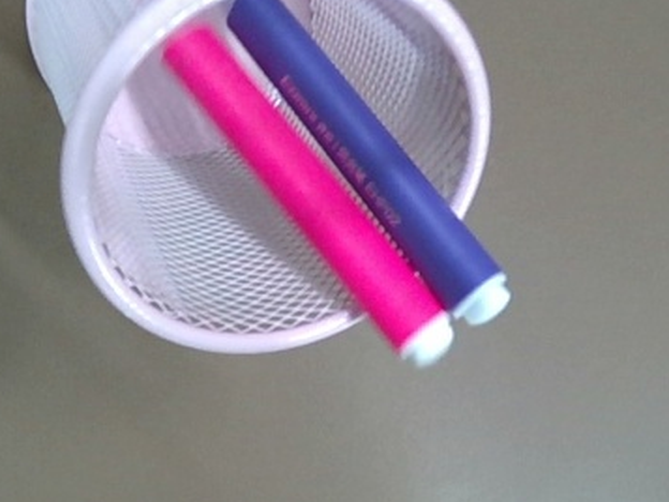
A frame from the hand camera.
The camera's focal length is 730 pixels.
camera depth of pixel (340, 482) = 390 millimetres.
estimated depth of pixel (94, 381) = 283 millimetres.
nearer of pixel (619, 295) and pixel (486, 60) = Pixel (486, 60).
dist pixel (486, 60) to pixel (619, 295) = 194 millimetres.
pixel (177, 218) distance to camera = 202 millimetres.
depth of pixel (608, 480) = 548 millimetres.
